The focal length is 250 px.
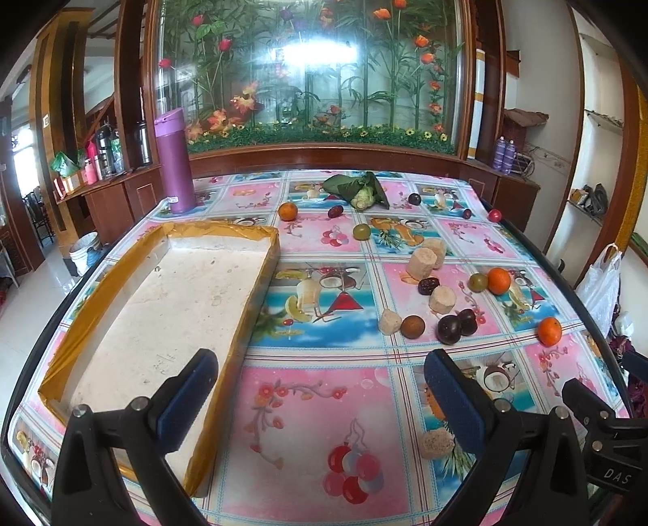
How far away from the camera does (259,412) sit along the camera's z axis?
164 mm

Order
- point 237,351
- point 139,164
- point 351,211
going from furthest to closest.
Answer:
point 139,164 > point 351,211 > point 237,351

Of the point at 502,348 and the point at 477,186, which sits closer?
the point at 502,348

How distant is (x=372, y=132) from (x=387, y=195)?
914 mm

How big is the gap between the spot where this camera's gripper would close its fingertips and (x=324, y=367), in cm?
7.9

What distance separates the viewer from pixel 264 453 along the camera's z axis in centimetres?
13.9

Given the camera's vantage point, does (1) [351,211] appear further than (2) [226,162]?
No

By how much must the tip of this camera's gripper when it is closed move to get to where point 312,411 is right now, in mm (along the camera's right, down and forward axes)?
(-5, 64, 37)

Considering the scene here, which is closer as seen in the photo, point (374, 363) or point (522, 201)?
point (374, 363)

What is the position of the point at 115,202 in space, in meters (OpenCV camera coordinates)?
(-1.230, -0.461, 1.070)

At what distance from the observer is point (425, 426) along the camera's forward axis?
0.152 metres

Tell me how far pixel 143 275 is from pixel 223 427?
23.5 centimetres

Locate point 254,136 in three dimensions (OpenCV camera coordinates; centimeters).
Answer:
(-35.4, -76.5, 115.2)

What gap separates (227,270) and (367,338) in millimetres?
185

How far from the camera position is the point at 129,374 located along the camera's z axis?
17.2 cm

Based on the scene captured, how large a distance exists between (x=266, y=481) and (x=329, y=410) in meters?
0.072

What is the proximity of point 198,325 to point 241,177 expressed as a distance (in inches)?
18.07

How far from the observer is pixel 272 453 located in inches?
5.47

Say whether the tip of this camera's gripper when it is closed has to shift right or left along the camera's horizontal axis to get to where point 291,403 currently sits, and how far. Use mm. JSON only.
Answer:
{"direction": "left", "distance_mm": 21}

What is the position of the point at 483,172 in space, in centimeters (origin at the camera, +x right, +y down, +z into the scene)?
(94.4, -61.2, 111.3)

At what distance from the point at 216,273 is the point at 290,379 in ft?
0.558

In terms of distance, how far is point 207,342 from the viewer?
21.1cm

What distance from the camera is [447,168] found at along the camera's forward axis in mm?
1199

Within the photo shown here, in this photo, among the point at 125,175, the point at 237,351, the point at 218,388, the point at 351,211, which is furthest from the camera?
the point at 125,175

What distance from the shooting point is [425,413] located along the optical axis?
0.161 metres

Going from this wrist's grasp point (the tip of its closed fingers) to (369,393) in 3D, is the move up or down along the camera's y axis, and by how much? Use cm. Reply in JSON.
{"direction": "down", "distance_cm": 5.5}

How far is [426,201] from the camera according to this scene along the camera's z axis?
0.493m
